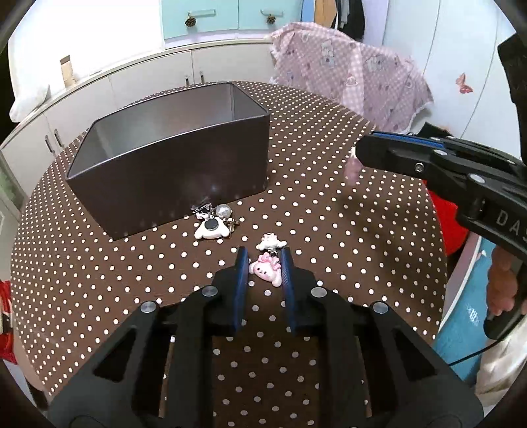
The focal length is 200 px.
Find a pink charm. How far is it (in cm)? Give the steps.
Pixel: (266, 268)
Opposite edges: (263, 279), (275, 256)
Size in the image = √((275 − 263)² + (279 − 256)²) = 26 px
Real size ≈ 1.6 cm
Depth = focal length × real size ÷ size in the image = 200 × 1.6 ÷ 26 = 12.3 cm
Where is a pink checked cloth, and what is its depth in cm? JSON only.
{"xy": [383, 87], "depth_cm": 67.3}
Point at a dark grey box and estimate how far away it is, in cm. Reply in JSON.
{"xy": [165, 155], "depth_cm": 10.4}
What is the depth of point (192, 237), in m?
0.136
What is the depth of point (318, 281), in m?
0.119
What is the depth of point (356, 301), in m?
0.110
